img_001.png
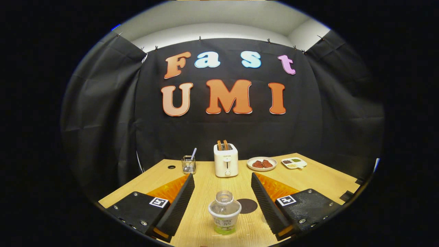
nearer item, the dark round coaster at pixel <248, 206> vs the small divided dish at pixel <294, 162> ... the dark round coaster
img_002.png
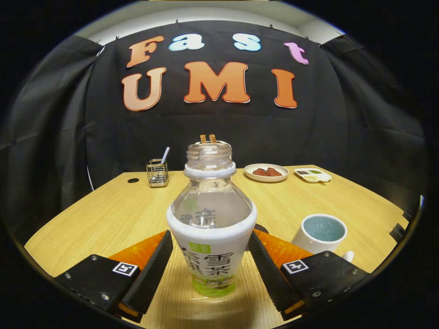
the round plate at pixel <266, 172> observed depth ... 584 millimeters
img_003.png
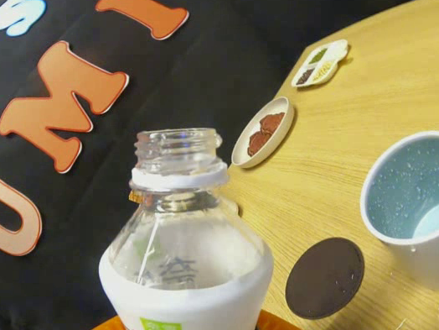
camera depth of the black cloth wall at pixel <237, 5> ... 743 millimeters
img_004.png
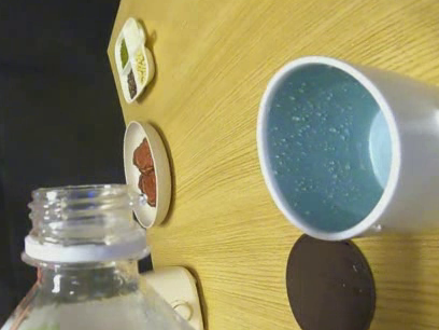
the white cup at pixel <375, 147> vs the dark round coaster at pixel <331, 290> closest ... the white cup
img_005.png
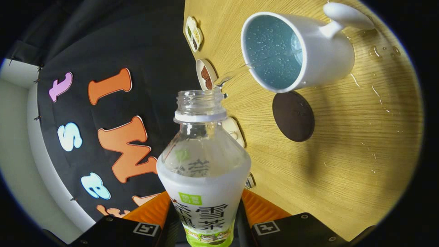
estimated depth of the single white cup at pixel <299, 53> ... 140 millimeters
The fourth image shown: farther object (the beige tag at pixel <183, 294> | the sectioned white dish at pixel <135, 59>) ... the sectioned white dish
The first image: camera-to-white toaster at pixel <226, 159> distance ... 492 millimeters
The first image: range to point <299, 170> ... 475 millimeters
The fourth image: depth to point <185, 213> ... 461 millimeters
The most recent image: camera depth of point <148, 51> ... 657 millimeters
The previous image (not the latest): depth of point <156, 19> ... 494 millimeters
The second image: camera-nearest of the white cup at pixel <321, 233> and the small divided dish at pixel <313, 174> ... the white cup
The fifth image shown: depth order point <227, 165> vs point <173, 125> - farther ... point <173, 125>
